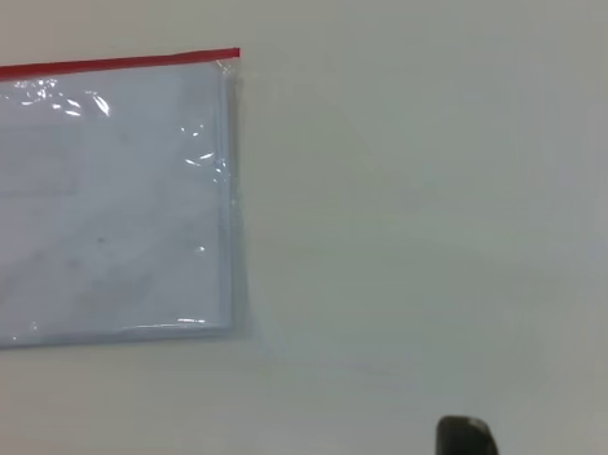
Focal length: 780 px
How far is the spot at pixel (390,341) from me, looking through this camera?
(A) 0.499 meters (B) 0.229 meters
(A) 0.499 meters
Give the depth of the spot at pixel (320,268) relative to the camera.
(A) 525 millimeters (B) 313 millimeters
(A) 525 millimeters
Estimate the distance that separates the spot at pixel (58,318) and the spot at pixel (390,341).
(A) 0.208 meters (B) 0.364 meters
(A) 0.208 meters
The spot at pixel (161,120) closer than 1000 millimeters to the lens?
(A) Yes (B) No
(A) Yes
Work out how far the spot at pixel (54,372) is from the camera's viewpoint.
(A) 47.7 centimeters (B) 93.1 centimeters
(A) 47.7 centimeters
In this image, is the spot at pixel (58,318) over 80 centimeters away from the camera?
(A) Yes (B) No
(B) No
